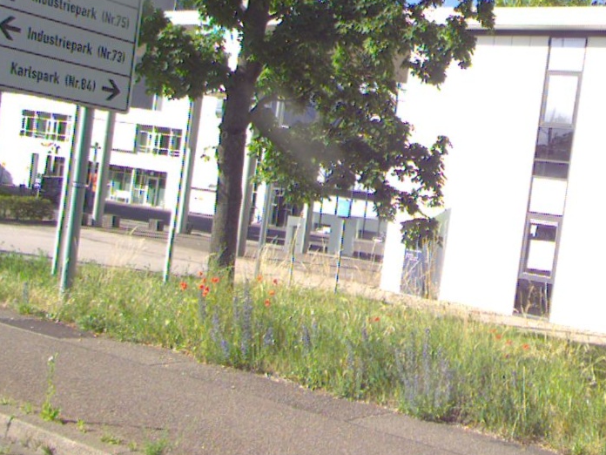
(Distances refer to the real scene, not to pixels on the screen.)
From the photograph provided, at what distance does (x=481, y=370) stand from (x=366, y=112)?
32.1 ft

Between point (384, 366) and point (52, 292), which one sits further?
point (52, 292)

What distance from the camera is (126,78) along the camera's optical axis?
1160 cm

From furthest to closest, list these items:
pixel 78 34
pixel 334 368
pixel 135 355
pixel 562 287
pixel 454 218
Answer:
pixel 454 218 → pixel 562 287 → pixel 78 34 → pixel 135 355 → pixel 334 368

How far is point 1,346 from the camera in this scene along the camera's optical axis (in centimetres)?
853

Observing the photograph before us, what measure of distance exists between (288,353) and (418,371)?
4.29 feet

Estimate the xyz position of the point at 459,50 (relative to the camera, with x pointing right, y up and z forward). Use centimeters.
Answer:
(211, 229, 1147)

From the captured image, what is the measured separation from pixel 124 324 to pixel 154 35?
539 cm

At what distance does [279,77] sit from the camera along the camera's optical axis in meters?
15.1

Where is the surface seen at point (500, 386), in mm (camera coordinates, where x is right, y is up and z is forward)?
(1601, -1248, 6830)

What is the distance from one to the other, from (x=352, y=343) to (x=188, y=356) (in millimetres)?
2111

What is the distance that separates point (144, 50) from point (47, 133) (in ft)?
241

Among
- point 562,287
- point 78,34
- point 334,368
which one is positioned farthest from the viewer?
point 562,287

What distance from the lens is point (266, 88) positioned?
14622 mm

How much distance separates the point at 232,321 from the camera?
8735 mm

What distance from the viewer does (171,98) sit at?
582 inches

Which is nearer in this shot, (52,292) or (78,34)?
(78,34)

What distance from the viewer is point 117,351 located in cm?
889

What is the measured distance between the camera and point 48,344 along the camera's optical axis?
8.97 meters

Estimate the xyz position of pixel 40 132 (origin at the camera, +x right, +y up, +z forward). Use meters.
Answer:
(-22.89, 8.20, 85.07)

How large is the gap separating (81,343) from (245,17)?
244 inches

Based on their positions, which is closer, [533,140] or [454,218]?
[533,140]

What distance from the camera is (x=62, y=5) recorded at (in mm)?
10969
